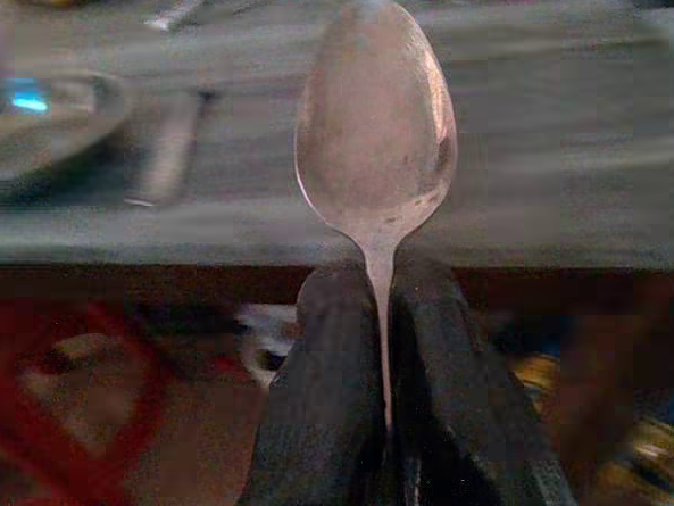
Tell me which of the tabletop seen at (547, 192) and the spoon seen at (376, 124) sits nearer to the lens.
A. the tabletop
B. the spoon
B
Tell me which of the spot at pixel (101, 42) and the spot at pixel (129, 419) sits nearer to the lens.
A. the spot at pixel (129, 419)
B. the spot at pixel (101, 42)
B
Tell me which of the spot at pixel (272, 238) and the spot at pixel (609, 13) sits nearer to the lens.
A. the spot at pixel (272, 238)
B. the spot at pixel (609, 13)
A
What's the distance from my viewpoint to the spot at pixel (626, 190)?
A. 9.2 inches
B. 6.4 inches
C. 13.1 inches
A
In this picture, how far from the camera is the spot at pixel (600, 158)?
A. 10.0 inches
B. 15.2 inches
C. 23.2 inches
A
